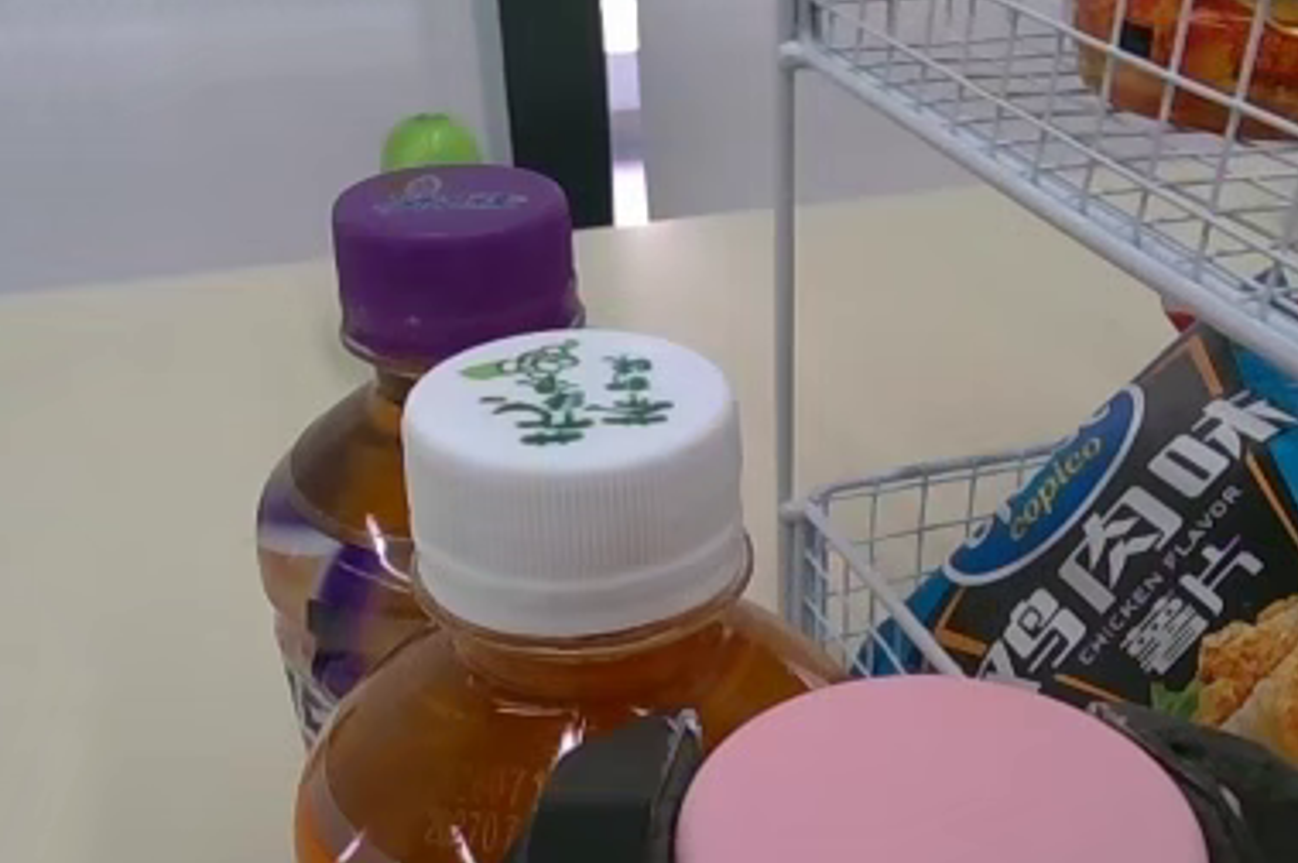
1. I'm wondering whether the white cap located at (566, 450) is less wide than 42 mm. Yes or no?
yes
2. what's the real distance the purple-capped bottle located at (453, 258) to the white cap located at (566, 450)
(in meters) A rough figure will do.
0.06 m
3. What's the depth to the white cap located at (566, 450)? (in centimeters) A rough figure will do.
11 cm
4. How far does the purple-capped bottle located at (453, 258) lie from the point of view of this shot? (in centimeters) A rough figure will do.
16 cm
